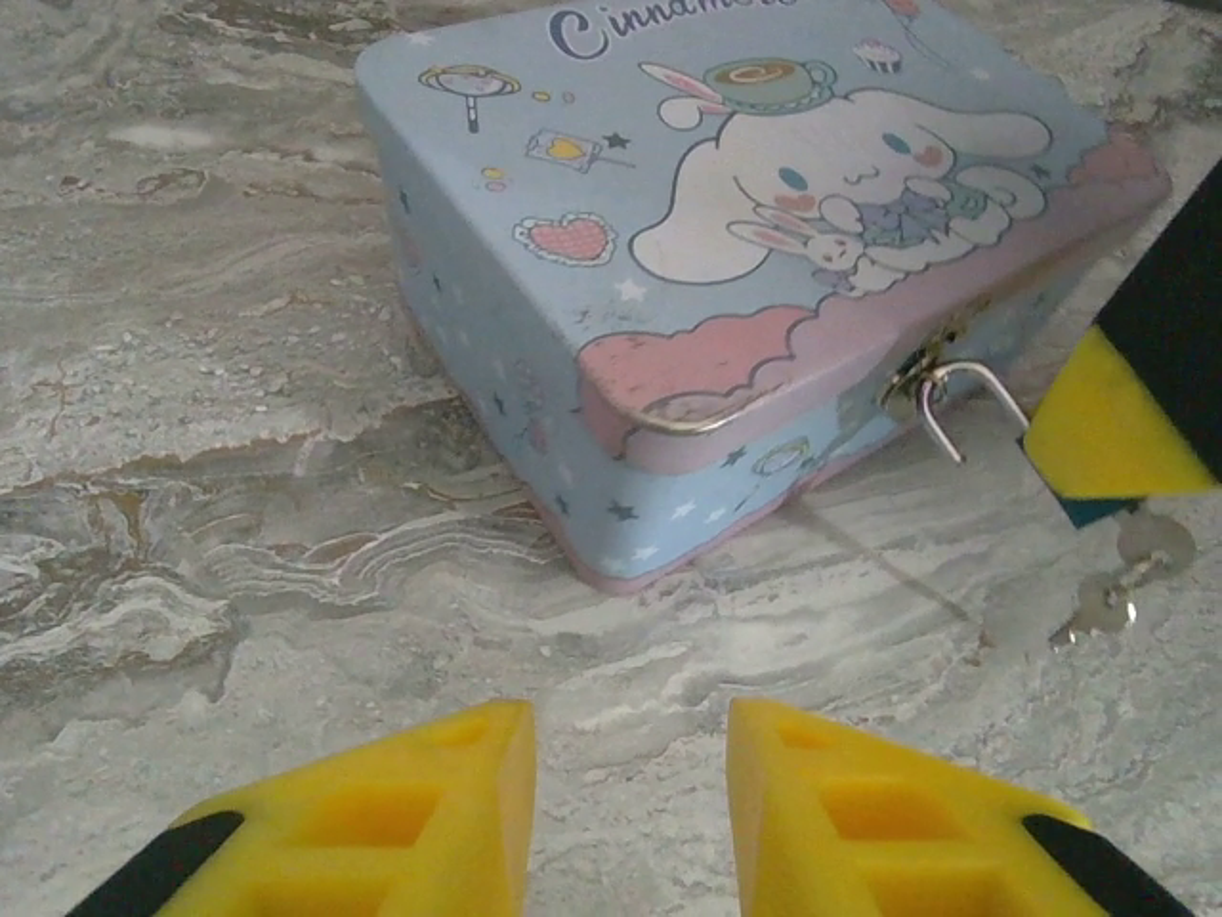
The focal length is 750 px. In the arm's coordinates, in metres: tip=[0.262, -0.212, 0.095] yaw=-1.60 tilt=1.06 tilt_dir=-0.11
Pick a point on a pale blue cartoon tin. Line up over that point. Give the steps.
Pale blue cartoon tin: at (684, 220)
Spot straight below the gripper: (576, 839)
Error right in the image ≈ 0.012 m
Error up in the image ≈ 0.103 m
Image right, in the arm's axes = (cos(yaw), sin(yaw)) = (cos(-1.60), sin(-1.60)) = (-0.029, -1.000)
Image up, in the arm's axes = (-sin(yaw), cos(yaw)) = (1.000, -0.029)
Move = error right × image right + error up × image up = 0.012 × (-0.029, -1.000) + 0.103 × (1.000, -0.029) = (0.103, -0.015) m
New position = tip + move = (0.262, -0.212) + (0.103, -0.015) = (0.365, -0.227) m
Distance to move = √(0.103² + (-0.015)²) = 0.104 m
Lined up already (within 0.02 m)? 0.104 ≥ 0.02, so no
